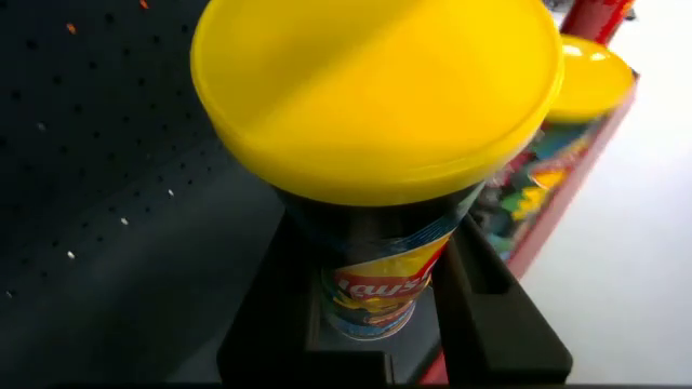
Input: Please identify which of pixel 0,61 and pixel 131,252 is nearest the camera.
Output: pixel 0,61
Input: What is the distance between the camera and pixel 225,268, in metres?
Output: roughly 0.332 m
Input: distance pixel 131,252 and pixel 144,271
In metres, please.
Output: roughly 0.030 m
Input: What's the distance to pixel 94,358 from the camera position, in metres?
Output: roughly 0.282 m
Input: Depth reading at pixel 144,271, in metres?
Output: roughly 0.333 m
